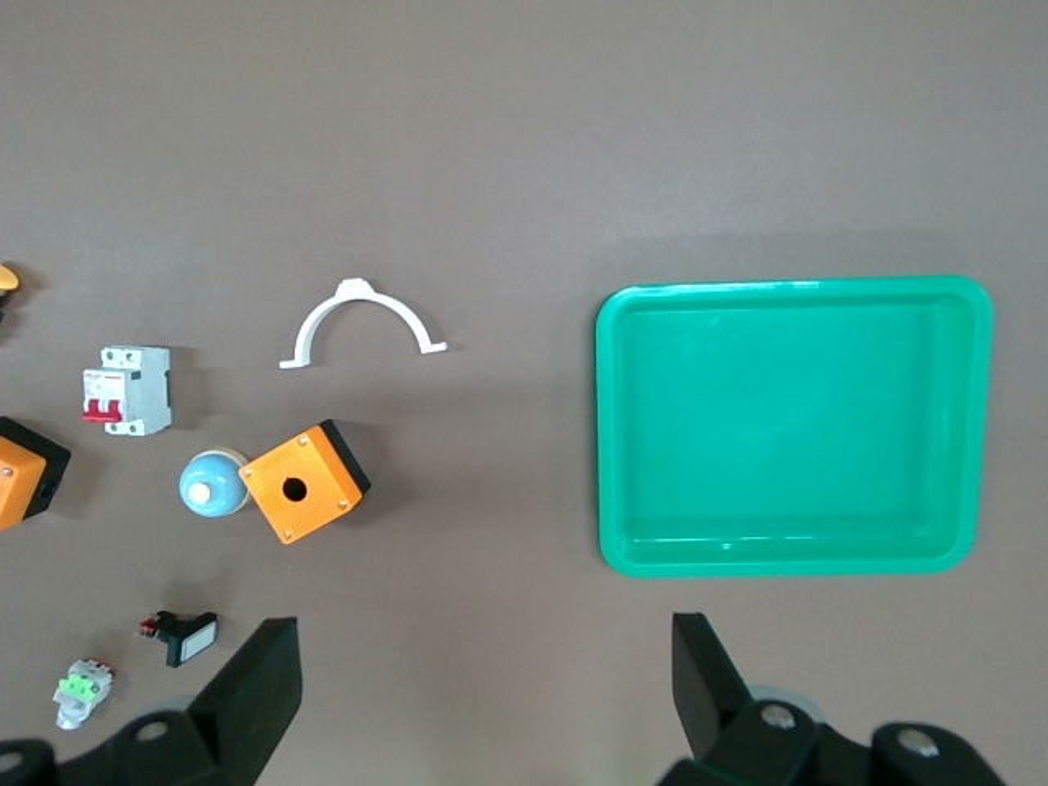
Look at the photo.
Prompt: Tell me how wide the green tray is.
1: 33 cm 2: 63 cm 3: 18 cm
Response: 1

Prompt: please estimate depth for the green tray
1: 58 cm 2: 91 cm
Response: 1

